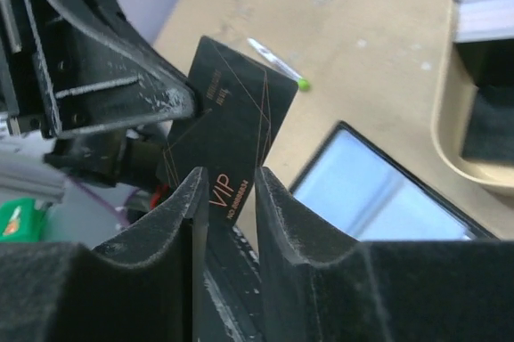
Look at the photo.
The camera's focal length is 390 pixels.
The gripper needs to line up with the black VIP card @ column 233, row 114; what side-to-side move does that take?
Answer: Right 1 millimetre
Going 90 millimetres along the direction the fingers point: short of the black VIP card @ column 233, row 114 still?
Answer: No
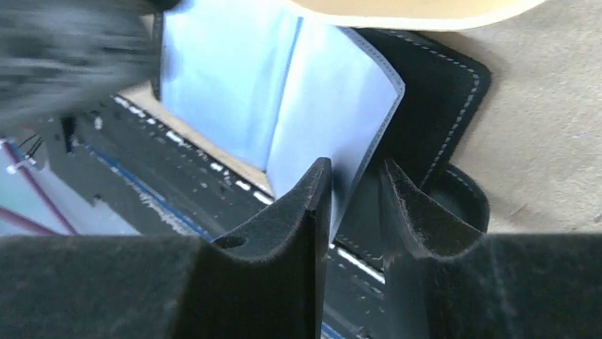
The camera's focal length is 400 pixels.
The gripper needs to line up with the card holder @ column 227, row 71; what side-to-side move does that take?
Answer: Left 58 millimetres
